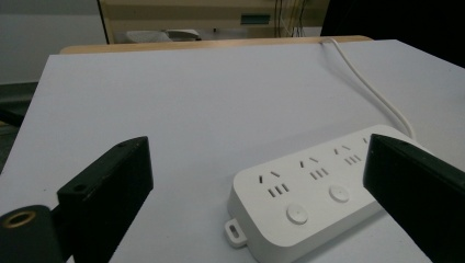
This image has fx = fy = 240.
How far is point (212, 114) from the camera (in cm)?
29.9
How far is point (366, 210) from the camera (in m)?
0.185
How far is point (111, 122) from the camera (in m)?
0.269
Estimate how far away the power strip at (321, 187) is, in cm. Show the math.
Physical span ≈ 7.4 cm
Opposite edges: (308, 149), (337, 235)
Span in the image = √((337 - 308)² + (235 - 149)²) = 91 px
Depth = focal length × physical span / span in the image = 240 × 7.4 / 91 = 19.5 cm
